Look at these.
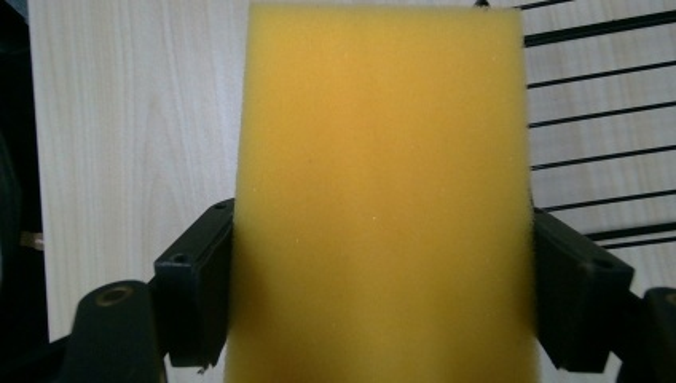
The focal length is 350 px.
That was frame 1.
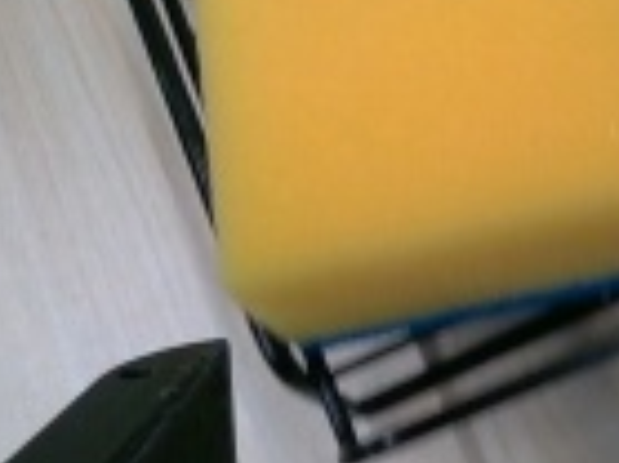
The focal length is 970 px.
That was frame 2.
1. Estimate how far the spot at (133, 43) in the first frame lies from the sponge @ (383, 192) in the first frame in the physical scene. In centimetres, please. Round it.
approximately 20 cm
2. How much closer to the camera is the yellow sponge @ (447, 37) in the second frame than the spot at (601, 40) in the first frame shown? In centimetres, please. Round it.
5 cm
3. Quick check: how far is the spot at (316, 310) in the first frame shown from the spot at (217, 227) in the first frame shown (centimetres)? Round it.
approximately 3 cm
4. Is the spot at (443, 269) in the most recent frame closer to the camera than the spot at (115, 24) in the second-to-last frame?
yes
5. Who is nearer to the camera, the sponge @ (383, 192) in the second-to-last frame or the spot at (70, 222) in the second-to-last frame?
the sponge @ (383, 192) in the second-to-last frame
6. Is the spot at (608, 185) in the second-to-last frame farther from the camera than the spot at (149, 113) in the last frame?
no
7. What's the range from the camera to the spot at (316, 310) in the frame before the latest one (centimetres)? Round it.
approximately 7 cm
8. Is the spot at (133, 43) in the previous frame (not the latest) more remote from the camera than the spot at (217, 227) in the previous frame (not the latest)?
yes
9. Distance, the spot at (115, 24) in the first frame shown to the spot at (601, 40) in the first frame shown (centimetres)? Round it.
approximately 27 cm
